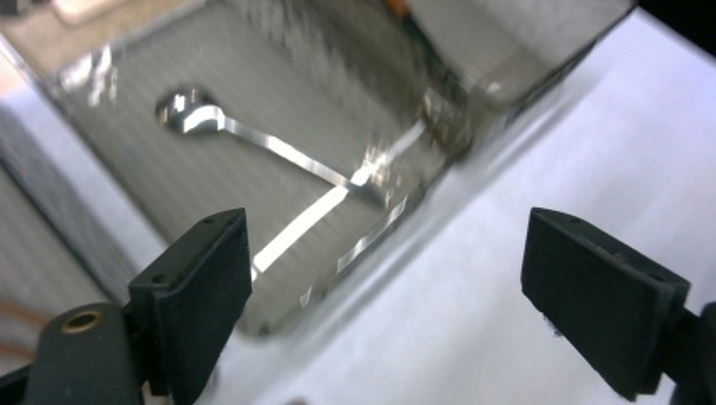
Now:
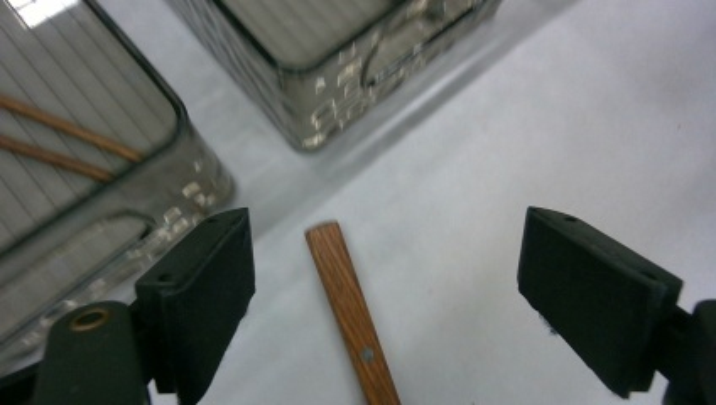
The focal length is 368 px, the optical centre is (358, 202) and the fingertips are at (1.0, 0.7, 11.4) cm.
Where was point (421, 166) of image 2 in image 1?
[377, 337]
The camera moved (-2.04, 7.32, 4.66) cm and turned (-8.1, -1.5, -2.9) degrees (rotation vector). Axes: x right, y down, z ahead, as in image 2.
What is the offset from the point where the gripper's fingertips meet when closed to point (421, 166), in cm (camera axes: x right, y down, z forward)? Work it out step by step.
Same point in image 1: (377, 337)
Lens distortion: small
With the camera's turn undone = (377, 337) rotated by (8.1, 1.5, 2.9) degrees = (380, 282)
Parallax in y = 282 - 166 = 116 px
Pixels from centre = 282 - 202 = 80 px
Depth = (focal length × move down - pixels from centre × move ahead) / parallax = (368 × 7.32 - 80 × 4.66) / 116 = (2693.76 - 372.8) / 116 = 2320.96 / 116 = 20.0 cm
Right of the camera = (x - centre x) × depth / focal length = (421 - 358) × 20.0 / 368 = 3.4 cm
Down from the camera = (y - centre y) × depth / focal length = (166 - 202) × 20.0 / 368 = -2.0 cm
Offset = (right, down, depth) - fingertips = (3.4, -2.0, 20.0) - (1.0, 0.7, 11.4) = (2.4, -2.7, 8.6) cm
Between the fingers? no
